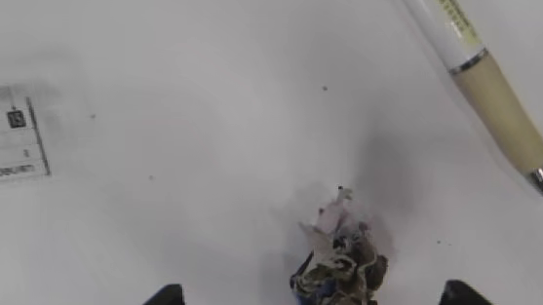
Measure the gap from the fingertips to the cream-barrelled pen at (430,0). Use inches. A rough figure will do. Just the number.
3
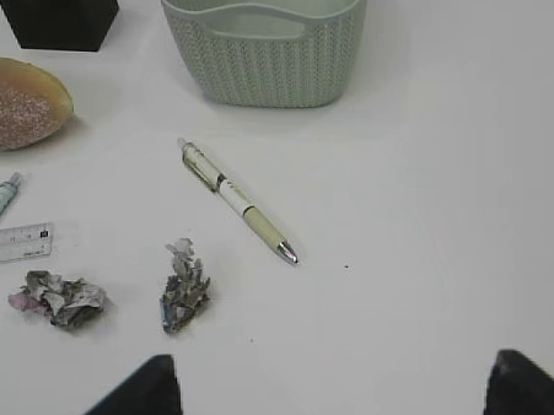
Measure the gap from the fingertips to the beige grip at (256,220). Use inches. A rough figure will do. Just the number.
12
